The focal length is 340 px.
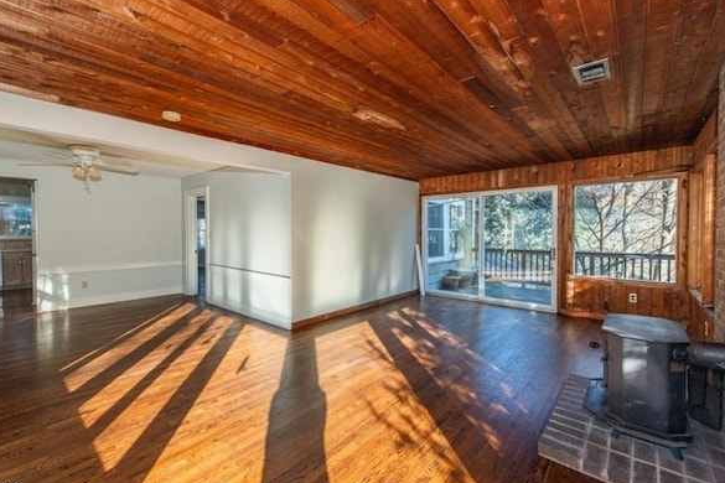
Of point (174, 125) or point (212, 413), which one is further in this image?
point (174, 125)

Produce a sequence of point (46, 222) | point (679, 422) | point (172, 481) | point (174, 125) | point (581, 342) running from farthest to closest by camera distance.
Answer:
point (46, 222), point (581, 342), point (174, 125), point (679, 422), point (172, 481)

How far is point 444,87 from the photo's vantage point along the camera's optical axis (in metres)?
2.50

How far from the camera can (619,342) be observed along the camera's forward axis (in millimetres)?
2383

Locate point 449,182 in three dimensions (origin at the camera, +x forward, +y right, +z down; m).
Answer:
(6.74, 1.70, -1.16)

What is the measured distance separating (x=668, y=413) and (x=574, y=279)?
361 cm

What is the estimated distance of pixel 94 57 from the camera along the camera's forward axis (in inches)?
78.0

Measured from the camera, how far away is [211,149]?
3688 millimetres

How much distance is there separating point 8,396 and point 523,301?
662 centimetres

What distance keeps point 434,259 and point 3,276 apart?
925 cm

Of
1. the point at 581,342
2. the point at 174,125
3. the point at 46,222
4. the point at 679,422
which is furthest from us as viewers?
the point at 46,222

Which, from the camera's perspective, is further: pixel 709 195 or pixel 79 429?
pixel 709 195

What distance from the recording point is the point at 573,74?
2387 mm

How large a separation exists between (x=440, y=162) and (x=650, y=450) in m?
4.10

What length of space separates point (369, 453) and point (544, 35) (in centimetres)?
262

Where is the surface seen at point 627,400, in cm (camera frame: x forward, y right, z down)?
(234, 176, 106)

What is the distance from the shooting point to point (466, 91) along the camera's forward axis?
8.47ft

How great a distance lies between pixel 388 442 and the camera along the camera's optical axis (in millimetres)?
2217

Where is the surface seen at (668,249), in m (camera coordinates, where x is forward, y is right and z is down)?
(4.89, 4.25, 0.11)

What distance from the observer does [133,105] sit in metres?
2.74

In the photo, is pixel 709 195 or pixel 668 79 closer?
pixel 668 79

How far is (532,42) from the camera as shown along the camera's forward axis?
1.96m

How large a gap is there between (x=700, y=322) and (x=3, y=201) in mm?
11763
